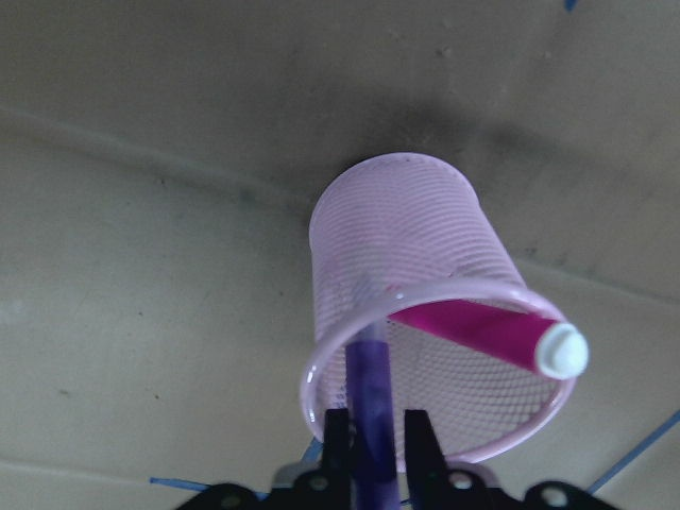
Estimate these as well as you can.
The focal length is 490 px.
Input: I want to know how far the pink cup near (404, 223) is from the camera. Report lengths in cm. Just the number.
Output: 17.0
Input: Checking: how far is pixel (183, 29) from my camera right now, in cm? Just the number.
Output: 17.7
Input: what's the real distance the pink pen near (478, 330) to the pink cup near (404, 223)
Report lengths in cm. Just the number.
Output: 4.3
